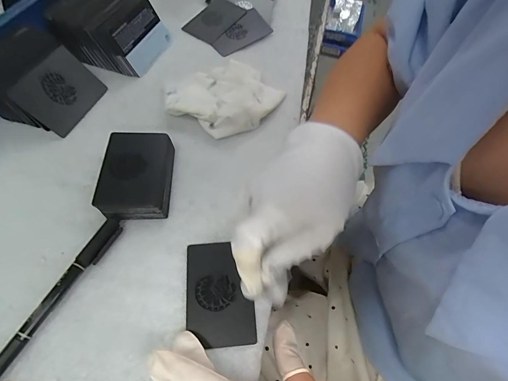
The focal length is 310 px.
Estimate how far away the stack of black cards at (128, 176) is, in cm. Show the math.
Edges: (133, 132), (133, 219)
Real span ≈ 8.1 cm
Span in pixels = 219 − 132 = 87 px
Distance from the camera = focal length × real span / span in pixels = 310 × 8.1 / 87 = 28.9 cm
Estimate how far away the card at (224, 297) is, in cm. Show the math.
Edges: (214, 242), (222, 348)
Real span ≈ 8.6 cm
Span in pixels = √((222 − 214)² + (348 − 242)²) = 106 px
Distance from the camera = focal length × real span / span in pixels = 310 × 8.6 / 106 = 25.2 cm
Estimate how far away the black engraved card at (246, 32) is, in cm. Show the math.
Edges: (221, 55), (263, 18)
Real span ≈ 7.8 cm
Span in pixels = √((263 − 221)² + (55 − 18)²) = 56 px
Distance from the camera = focal length × real span / span in pixels = 310 × 7.8 / 56 = 43.2 cm
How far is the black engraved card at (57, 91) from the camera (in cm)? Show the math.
Edges: (82, 64), (32, 117)
Real span ≈ 7.6 cm
Span in pixels = √((82 − 32)² + (117 − 64)²) = 73 px
Distance from the camera = focal length × real span / span in pixels = 310 × 7.6 / 73 = 32.3 cm
